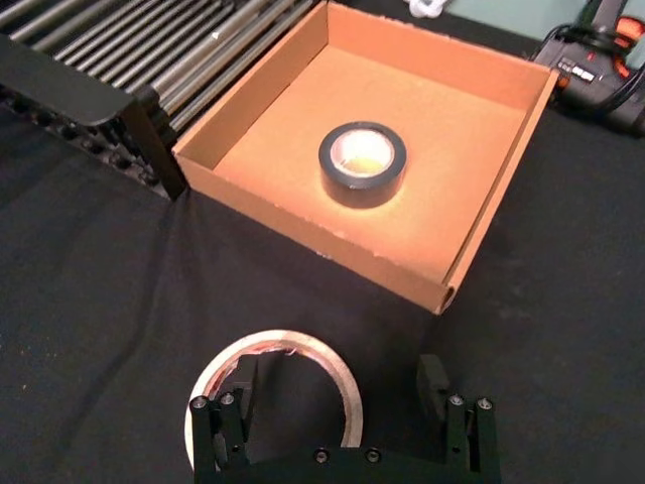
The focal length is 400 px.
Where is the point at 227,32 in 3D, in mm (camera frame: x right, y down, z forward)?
(-65, -144, 263)

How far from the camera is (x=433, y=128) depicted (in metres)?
0.312

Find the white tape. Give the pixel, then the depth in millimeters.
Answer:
[293,348], 232 millimeters

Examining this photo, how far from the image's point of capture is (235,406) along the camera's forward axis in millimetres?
151

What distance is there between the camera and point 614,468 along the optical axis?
7.69 inches

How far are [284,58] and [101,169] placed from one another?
17.1 cm

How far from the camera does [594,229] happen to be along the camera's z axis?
0.859 feet

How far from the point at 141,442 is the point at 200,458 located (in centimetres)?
10.1

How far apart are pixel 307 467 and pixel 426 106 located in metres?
0.292

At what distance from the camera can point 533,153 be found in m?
0.297

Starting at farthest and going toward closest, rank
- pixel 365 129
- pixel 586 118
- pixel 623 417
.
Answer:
pixel 586 118, pixel 365 129, pixel 623 417

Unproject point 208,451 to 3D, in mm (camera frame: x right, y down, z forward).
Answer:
(-41, 71, 137)

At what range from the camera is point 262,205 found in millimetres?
252

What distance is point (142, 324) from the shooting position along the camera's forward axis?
0.804ft

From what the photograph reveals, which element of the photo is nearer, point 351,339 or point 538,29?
point 351,339

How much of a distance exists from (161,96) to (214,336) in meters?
0.150

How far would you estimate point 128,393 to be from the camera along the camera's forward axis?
0.737 feet

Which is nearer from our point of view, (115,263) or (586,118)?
(115,263)
